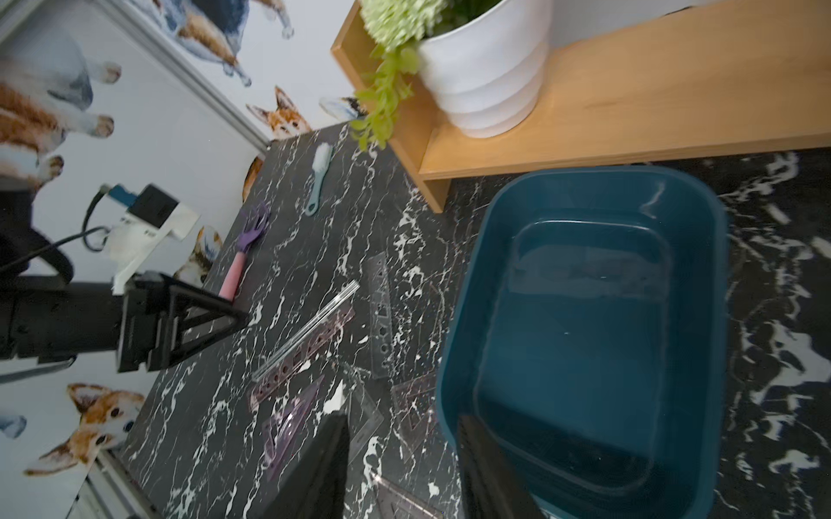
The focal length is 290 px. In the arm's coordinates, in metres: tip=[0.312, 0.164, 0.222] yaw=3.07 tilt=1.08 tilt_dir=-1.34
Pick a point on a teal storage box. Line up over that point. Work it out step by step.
Teal storage box: at (584, 197)
Spot straight below the gripper: (518, 442)
Error right in the picture: about 0.103 m
Error up in the picture: about 0.191 m
Picture right, in the arm's axes = (cos(yaw), sin(yaw)) = (cos(3.07), sin(3.07)) = (-0.997, 0.072)
Picture up, in the arm's axes = (-sin(yaw), cos(yaw)) = (-0.072, -0.997)
Move = error right * picture right + error up * picture up = 0.103 * (-0.997, 0.072) + 0.191 * (-0.072, -0.997) = (-0.116, -0.183) m
Goal = tip + move = (0.312, 0.164) + (-0.116, -0.183) = (0.196, -0.019) m
Distance to move = sqrt((-0.116)^2 + (-0.183)^2) = 0.217 m
Lined up already (within 0.02 m)? 0.217 >= 0.02, so no
